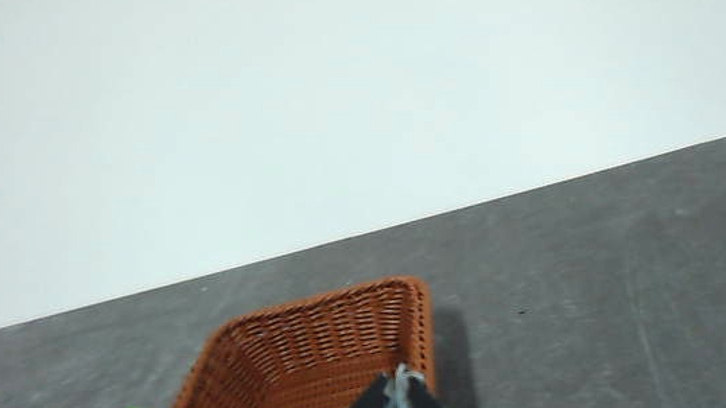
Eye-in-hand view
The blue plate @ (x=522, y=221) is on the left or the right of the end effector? Not visible
